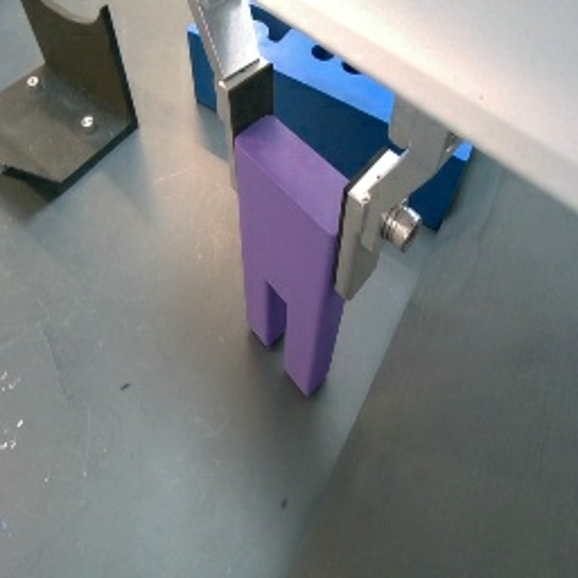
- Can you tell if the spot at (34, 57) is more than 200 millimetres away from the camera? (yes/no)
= yes
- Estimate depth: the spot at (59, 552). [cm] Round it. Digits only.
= 17
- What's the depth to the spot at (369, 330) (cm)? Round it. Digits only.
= 22
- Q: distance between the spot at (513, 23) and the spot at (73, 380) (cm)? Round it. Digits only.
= 23
